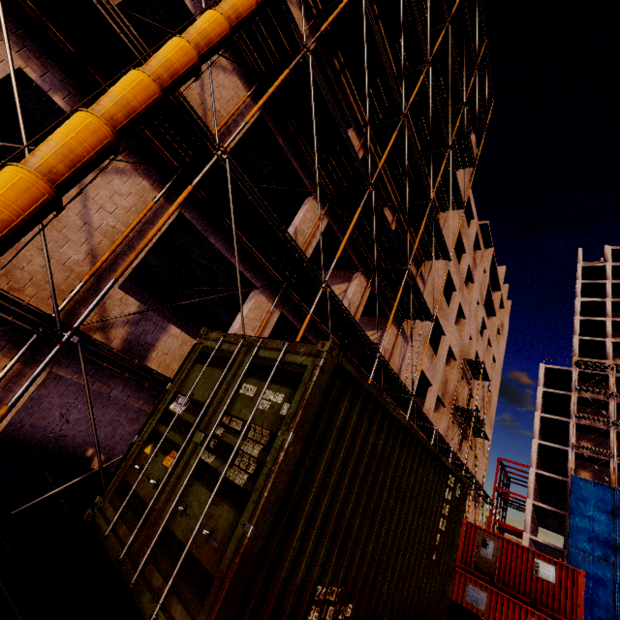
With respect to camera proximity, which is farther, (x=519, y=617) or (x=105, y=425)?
(x=519, y=617)

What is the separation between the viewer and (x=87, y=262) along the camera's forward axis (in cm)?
573

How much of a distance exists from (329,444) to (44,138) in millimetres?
9872

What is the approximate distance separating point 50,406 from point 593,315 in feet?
254

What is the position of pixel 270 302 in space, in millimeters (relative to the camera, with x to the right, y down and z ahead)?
(-1171, -217, 9250)

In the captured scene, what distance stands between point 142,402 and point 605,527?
170 ft

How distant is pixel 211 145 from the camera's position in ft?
18.9

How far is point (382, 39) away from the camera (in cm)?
1314

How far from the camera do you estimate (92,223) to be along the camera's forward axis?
5758 millimetres

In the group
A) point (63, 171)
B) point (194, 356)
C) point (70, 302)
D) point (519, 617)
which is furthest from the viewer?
point (519, 617)

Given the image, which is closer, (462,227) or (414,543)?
(414,543)

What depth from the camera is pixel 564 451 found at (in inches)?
1699

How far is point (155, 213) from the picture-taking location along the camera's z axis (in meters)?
6.61

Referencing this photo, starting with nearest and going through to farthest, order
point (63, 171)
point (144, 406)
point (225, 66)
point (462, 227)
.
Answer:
point (63, 171) → point (144, 406) → point (225, 66) → point (462, 227)

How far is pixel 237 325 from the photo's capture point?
8.44 m

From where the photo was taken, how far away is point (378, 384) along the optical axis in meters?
14.0

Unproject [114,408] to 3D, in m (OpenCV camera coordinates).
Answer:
(-8.42, 4.24, 13.38)

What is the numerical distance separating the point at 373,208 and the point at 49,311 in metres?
8.78

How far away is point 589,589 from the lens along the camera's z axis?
33188mm

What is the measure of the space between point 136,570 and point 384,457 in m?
2.81

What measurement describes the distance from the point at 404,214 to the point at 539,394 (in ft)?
154

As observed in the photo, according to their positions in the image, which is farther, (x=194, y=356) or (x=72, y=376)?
(x=72, y=376)

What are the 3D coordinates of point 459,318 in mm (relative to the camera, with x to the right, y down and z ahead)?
(13338, 734, 27625)
